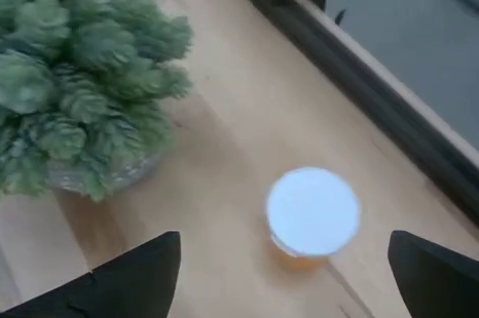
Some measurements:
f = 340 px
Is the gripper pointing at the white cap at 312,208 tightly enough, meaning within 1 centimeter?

No.

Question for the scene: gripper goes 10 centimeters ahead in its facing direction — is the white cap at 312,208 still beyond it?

No.

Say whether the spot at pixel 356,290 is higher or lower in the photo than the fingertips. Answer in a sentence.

The spot at pixel 356,290 is lower in the photo.

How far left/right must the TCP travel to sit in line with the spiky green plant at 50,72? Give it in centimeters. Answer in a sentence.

The left/right gap between the gripper fingers and the spiky green plant at 50,72 measures 9.6 centimeters left.

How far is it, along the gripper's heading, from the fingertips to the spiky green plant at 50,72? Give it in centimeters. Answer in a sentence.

Counting only the direction the gripper points, the spiky green plant at 50,72 is ahead of the jaw tips by 5.0 centimeters.

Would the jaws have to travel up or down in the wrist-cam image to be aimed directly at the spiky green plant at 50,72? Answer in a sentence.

To face the spiky green plant at 50,72 head-on, the arm should shift in its camera frame up.

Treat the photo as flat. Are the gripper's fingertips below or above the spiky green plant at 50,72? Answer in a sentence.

The gripper's fingertips appear below the spiky green plant at 50,72 in the photo.

